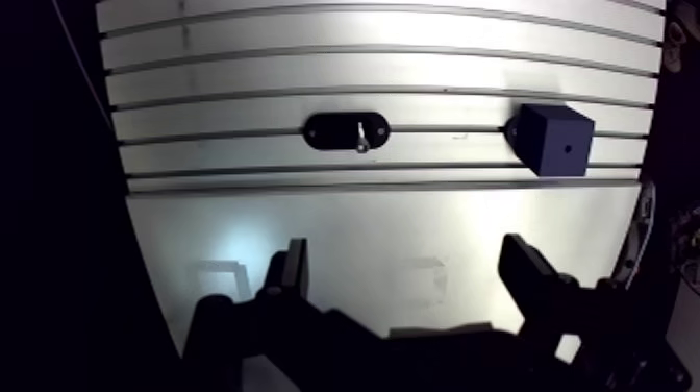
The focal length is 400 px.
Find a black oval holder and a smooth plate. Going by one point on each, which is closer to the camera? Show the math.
Black oval holder: at (345, 131), depth ≈ 47.2 cm
Smooth plate: at (396, 240), depth ≈ 55.1 cm
Comparison: 47.2 < 55.1
Answer: black oval holder
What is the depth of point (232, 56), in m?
0.45
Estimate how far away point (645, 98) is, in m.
0.46
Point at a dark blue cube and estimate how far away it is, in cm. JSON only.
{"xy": [555, 141], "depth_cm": 42.0}
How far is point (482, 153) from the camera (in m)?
0.50
